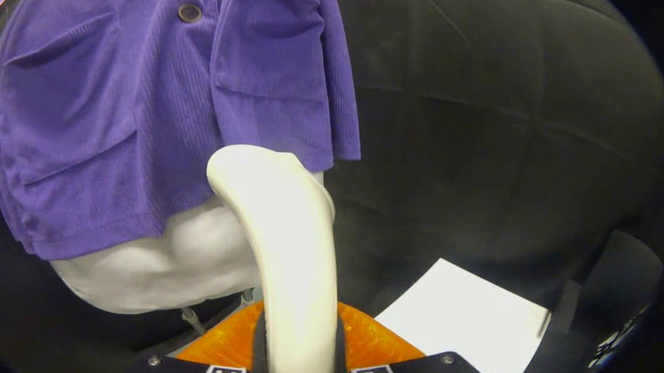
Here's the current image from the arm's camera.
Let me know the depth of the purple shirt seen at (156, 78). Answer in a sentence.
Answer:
Its depth is about 141 mm.
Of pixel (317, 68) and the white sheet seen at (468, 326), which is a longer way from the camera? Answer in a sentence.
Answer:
I think the white sheet seen at (468, 326).
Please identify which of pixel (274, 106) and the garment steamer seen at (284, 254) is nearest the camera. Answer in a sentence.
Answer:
The garment steamer seen at (284, 254) sits closer.
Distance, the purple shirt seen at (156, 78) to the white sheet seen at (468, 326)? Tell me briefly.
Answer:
606 mm
